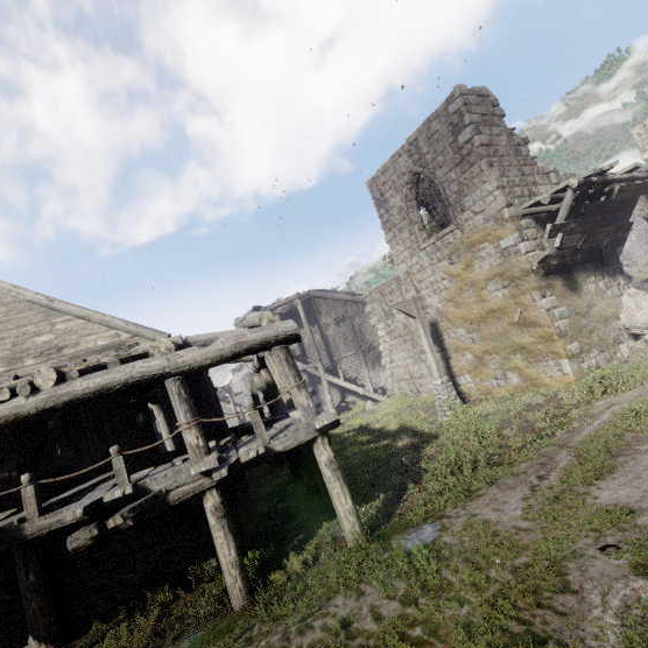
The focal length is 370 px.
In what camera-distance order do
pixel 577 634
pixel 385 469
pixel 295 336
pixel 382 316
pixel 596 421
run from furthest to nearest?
pixel 382 316
pixel 385 469
pixel 596 421
pixel 295 336
pixel 577 634

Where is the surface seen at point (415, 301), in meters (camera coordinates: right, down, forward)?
(3.79, -0.91, 15.91)

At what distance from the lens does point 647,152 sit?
96.1 feet

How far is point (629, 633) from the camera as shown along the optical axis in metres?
3.75

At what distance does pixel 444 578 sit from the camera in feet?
18.0

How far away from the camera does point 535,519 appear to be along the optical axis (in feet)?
20.5

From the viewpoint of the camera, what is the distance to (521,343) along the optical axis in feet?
46.0

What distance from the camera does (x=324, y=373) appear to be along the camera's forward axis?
2840 centimetres

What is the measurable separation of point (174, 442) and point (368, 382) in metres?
13.9

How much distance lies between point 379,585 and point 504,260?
1186cm

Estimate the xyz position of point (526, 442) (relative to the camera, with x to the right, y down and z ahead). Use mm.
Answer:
(5250, 3112, 9942)

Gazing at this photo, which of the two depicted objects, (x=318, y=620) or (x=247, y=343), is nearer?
(x=318, y=620)

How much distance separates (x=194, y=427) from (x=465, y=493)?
5.68 metres

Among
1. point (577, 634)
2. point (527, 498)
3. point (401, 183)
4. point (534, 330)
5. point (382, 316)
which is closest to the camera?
point (577, 634)

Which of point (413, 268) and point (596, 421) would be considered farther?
point (413, 268)

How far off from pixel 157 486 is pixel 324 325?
24.2 meters

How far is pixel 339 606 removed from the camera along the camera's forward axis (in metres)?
5.58

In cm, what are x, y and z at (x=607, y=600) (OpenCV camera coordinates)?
(316, 311, 425)

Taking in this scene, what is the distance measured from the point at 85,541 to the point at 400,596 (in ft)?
17.8

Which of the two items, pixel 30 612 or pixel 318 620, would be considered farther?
pixel 30 612

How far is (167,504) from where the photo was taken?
6.73 meters

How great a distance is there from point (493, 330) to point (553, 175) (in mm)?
6520

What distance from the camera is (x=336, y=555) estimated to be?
7.32 metres
